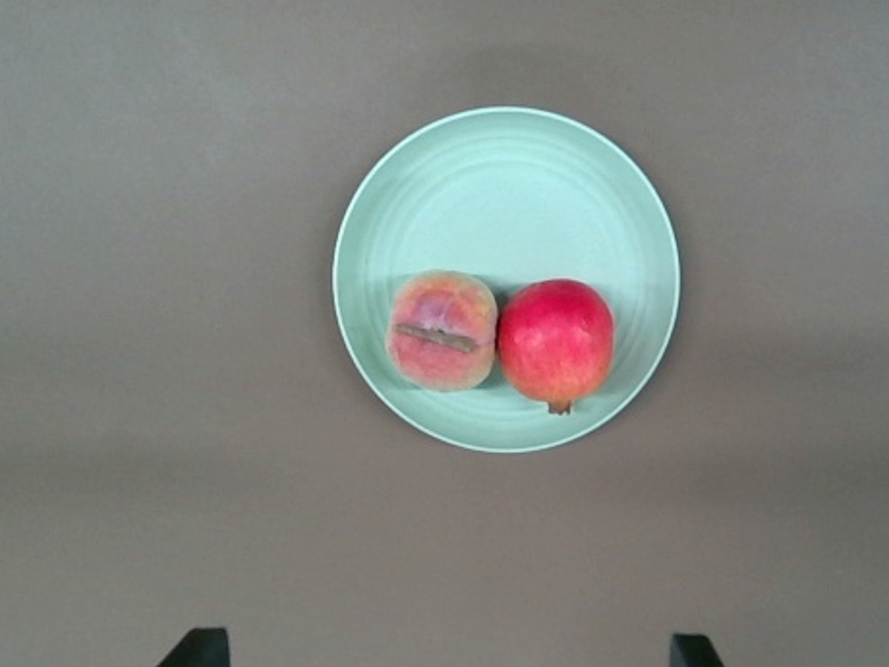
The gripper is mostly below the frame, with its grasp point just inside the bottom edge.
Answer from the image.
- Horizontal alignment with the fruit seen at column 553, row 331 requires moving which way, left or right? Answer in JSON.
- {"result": "right"}
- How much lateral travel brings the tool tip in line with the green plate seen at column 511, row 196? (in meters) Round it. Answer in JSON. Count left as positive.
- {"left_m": -0.02}
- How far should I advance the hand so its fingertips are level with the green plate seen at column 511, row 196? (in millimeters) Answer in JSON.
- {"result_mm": 345}
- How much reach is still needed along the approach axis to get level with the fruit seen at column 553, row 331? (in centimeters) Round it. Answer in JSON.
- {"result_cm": 29}
